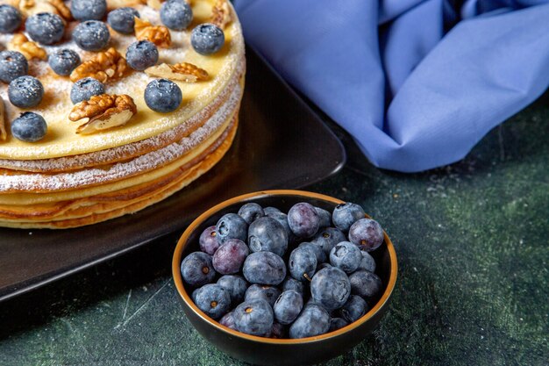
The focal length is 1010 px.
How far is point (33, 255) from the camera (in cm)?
49.4
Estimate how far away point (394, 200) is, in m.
0.566
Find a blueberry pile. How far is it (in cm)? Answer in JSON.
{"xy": [286, 269], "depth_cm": 44.7}
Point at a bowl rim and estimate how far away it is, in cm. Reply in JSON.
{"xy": [265, 339], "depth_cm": 41.8}
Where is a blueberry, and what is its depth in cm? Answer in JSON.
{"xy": [331, 288], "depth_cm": 43.0}
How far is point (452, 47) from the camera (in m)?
0.603
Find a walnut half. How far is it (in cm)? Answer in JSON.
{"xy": [103, 112], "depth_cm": 48.3}
